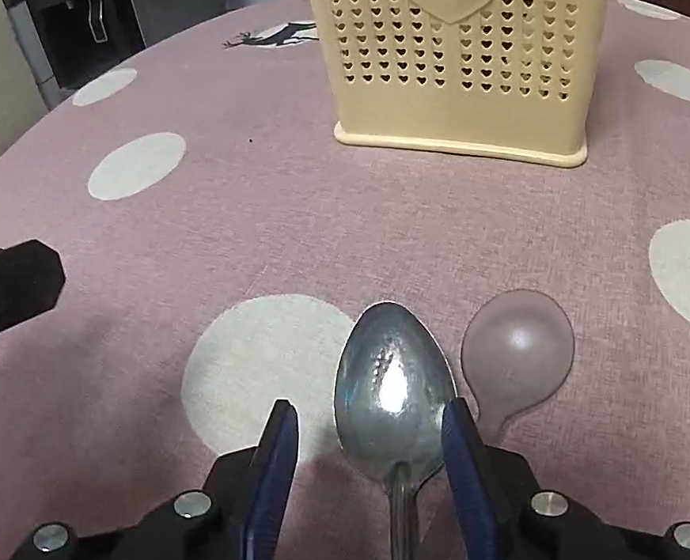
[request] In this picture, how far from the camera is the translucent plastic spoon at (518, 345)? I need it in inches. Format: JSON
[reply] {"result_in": 5.6}
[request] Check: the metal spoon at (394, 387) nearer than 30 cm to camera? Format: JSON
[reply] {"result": true}
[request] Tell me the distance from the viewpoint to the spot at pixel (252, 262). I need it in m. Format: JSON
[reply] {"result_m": 0.203}
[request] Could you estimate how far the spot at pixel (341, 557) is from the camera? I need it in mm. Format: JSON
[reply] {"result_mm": 119}
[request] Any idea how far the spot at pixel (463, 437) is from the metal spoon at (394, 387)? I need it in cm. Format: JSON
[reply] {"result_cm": 3.7}
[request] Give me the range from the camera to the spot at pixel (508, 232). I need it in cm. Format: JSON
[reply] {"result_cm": 19.3}
